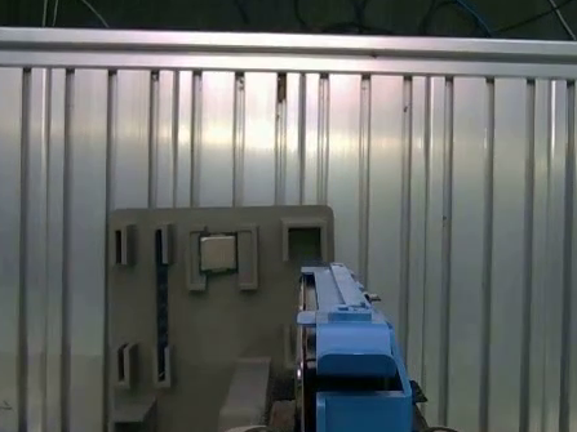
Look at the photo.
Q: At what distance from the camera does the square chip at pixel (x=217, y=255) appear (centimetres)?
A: 47.2 centimetres.
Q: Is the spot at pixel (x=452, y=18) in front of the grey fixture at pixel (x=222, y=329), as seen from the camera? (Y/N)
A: N.
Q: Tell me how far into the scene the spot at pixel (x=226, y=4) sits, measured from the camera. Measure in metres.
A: 1.300 metres.
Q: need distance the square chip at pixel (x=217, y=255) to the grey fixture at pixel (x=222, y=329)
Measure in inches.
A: 2.8 inches.
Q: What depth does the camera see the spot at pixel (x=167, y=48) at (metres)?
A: 0.487 metres.
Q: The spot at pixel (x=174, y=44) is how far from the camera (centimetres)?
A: 48.4 centimetres.
